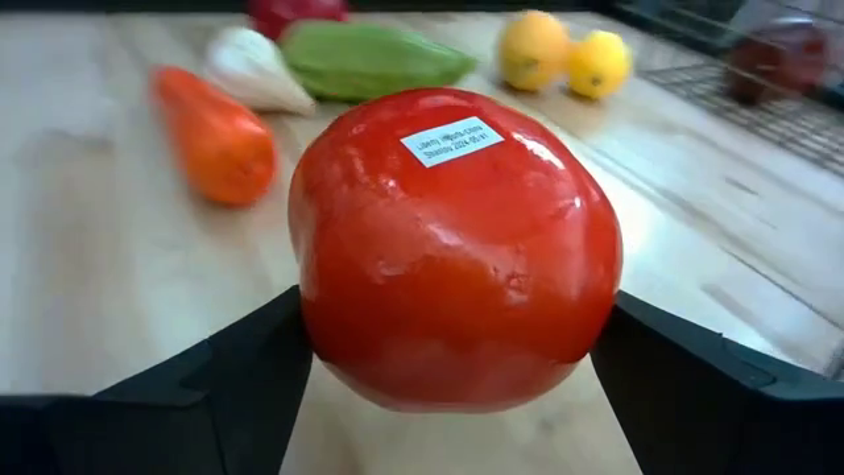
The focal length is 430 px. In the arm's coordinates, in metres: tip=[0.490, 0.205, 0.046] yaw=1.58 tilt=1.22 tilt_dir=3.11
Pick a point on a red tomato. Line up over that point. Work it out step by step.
Red tomato: pixel (454, 244)
Where the gripper would land: (462, 307)
Error right in the picture: about -0.007 m
Error up in the picture: about -0.014 m (measured in the arm's xy plane; from this camera angle, the point appears above the landing spot)
Picture right, in the arm's axes = (cos(yaw), sin(yaw)) = (cos(1.58), sin(1.58)) = (-0.009, 1.000)
Picture up, in the arm's axes = (-sin(yaw), cos(yaw)) = (-1.000, -0.009)
Move = error right * picture right + error up * picture up = -0.007 * (-0.009, 1.000) + (-0.014) * (-1.000, -0.009) = (0.014, -0.007) m
New position = tip + move = (0.490, 0.205) + (0.014, -0.007) = (0.504, 0.198) m
Length of the move = sqrt(0.014^2 + (-0.007)^2) = 0.016 m
Lined up before the move (within 0.02 m)? 0.016 < 0.02, so yes
